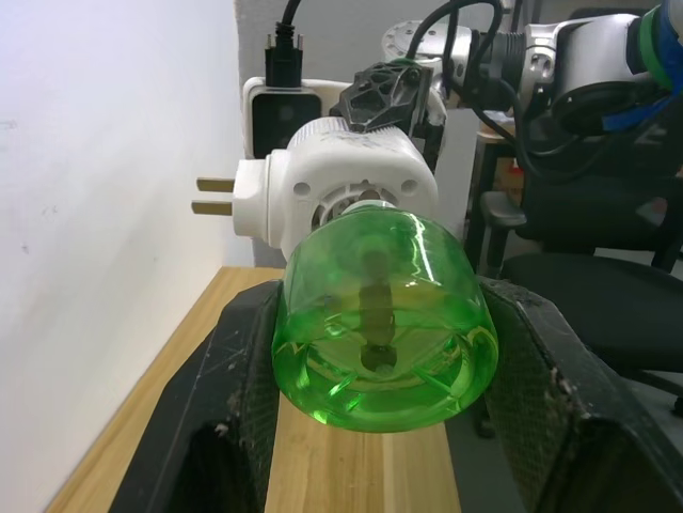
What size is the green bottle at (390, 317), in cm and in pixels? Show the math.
Physical size ~ 4.6 cm
Edge pixels: (372, 431), (408, 212)
Apparent size = sqrt((408 - 372)**2 + (431 - 212)**2) = 222 px
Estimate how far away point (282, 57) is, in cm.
19.8
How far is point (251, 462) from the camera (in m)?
0.061
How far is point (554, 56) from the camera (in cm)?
28.0
